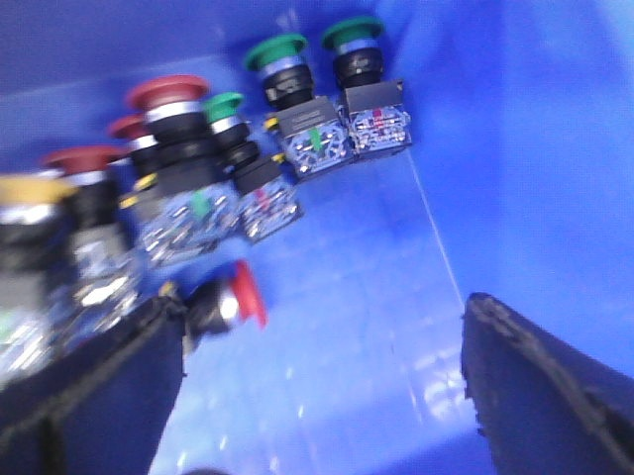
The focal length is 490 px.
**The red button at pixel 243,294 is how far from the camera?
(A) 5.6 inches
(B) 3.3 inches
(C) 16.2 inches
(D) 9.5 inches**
(D)

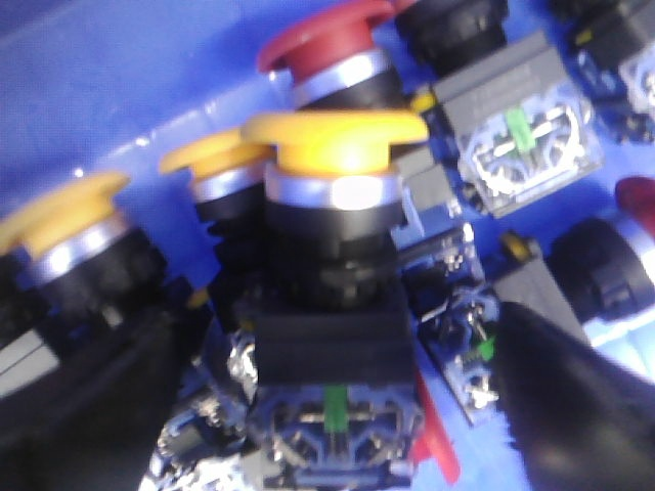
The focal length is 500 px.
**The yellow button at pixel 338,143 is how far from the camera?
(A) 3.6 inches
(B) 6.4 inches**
(A)

